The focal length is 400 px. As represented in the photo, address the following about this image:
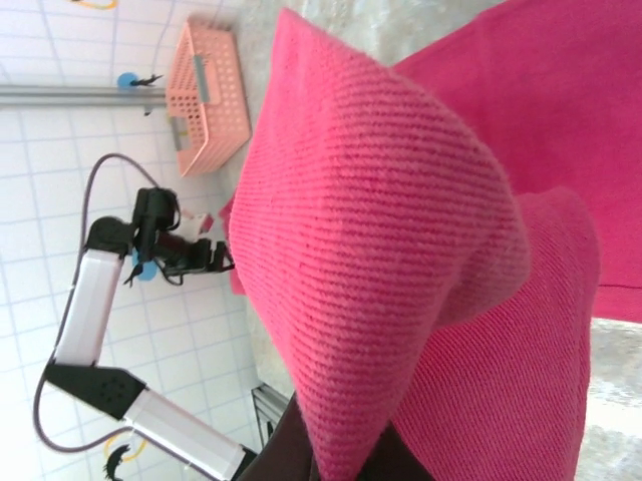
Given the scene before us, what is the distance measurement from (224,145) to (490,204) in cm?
70.0

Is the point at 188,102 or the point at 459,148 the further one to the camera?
the point at 188,102

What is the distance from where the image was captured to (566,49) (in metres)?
0.235

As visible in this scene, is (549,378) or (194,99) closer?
(549,378)

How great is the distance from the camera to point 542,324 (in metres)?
0.128

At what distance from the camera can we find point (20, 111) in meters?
0.802

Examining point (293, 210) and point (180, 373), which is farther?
point (180, 373)

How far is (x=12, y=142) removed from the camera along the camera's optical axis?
2.596 ft

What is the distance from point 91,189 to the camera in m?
0.852

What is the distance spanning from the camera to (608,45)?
21.6cm

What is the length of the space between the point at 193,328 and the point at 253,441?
325 mm

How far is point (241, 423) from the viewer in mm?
962

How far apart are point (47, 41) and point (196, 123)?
0.316m

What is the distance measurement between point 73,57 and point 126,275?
44.0cm

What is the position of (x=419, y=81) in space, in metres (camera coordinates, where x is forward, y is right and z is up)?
(0.340, 0.082, 0.139)

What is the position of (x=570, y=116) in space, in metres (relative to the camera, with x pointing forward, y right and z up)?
(0.240, 0.151, 0.077)

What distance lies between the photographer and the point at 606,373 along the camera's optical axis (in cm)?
24.7

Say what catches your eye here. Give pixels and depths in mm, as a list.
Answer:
- long pants (381, 200): 68 mm
- tiled wall (40, 191): 807 mm
- basket (212, 81): 663 mm
